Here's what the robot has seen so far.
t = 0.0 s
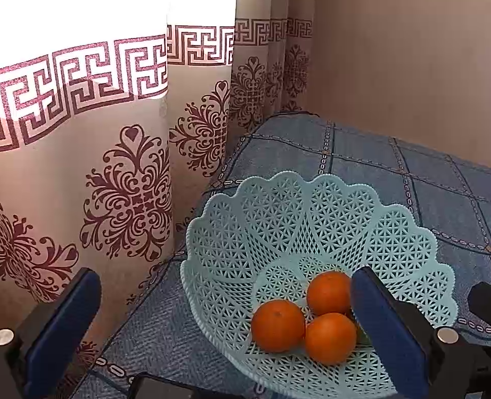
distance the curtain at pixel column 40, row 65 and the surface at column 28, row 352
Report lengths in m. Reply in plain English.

The curtain at pixel column 40, row 65 and the surface at column 28, row 352 sit about 0.157 m from each other.

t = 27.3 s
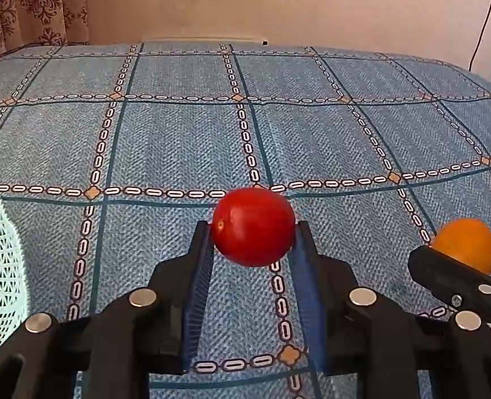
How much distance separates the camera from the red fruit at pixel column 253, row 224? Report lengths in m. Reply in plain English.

From the viewpoint of this photo, the red fruit at pixel column 253, row 224 is 0.109 m away.

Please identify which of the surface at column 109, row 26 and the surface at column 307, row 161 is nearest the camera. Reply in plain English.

Depth-wise, of the surface at column 109, row 26 and the surface at column 307, row 161, the nearer is the surface at column 307, row 161.

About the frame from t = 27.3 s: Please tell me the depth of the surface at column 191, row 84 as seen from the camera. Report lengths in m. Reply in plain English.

The surface at column 191, row 84 is at a depth of 0.363 m.

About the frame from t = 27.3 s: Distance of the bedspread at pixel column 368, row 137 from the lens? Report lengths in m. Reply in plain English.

The camera is separated from the bedspread at pixel column 368, row 137 by 0.326 m.

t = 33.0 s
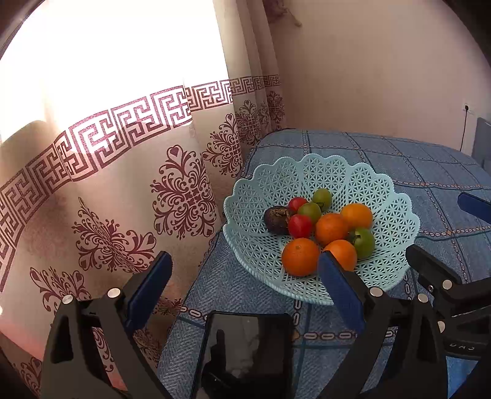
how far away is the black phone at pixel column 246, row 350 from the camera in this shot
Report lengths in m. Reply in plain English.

In this image, the depth of the black phone at pixel column 246, row 350 is roughly 0.121 m.

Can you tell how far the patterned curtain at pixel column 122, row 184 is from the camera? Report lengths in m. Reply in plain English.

The patterned curtain at pixel column 122, row 184 is at a depth of 0.155 m.

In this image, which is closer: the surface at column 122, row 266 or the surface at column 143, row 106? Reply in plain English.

Between the surface at column 122, row 266 and the surface at column 143, row 106, the one more in the foreground is the surface at column 143, row 106.

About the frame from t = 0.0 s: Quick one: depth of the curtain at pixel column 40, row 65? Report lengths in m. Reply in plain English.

The range from the camera to the curtain at pixel column 40, row 65 is 0.140 m.

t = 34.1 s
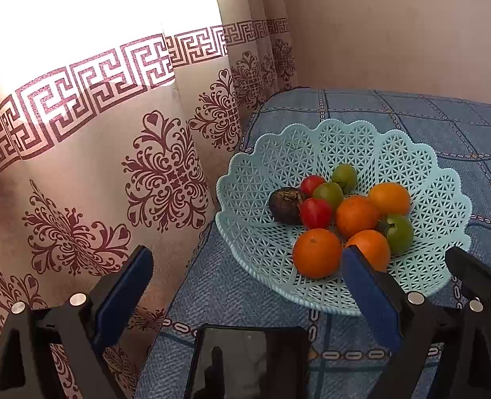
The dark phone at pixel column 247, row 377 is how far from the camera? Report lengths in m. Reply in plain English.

The dark phone at pixel column 247, row 377 appears at a camera distance of 0.127 m.

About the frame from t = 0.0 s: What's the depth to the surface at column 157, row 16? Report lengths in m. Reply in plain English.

The surface at column 157, row 16 is at a depth of 0.205 m.

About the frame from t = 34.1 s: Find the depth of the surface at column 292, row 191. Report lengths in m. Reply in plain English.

Measured from the camera, the surface at column 292, row 191 is 0.215 m away.

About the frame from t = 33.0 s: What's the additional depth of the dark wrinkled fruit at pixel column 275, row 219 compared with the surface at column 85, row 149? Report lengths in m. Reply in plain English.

The camera's distance to the dark wrinkled fruit at pixel column 275, row 219 is greater than its distance to the surface at column 85, row 149 by 0.096 m.

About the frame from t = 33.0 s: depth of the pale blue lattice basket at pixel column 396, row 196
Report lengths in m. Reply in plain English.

The distance from the camera to the pale blue lattice basket at pixel column 396, row 196 comes out to 0.173 m.

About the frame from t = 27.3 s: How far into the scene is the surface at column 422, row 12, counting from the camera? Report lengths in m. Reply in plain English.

The distance between the lens and the surface at column 422, row 12 is 1.010 m.

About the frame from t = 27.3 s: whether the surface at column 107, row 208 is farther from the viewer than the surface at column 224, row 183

no

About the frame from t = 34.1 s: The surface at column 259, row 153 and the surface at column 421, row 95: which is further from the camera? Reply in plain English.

Between the surface at column 259, row 153 and the surface at column 421, row 95, the one lying at greater depth is the surface at column 421, row 95.

